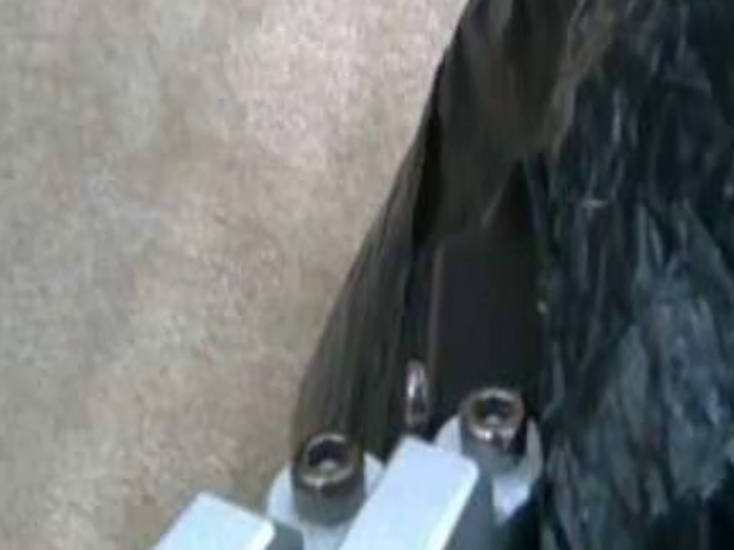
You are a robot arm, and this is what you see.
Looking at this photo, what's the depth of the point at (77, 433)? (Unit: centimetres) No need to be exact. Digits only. 39
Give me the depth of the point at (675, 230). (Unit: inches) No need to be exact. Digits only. 3
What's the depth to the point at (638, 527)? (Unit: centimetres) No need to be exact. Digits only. 8
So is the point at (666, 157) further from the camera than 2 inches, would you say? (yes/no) Yes
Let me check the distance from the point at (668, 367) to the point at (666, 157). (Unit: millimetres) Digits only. 16
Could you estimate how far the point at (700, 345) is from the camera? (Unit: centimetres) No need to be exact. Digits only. 8
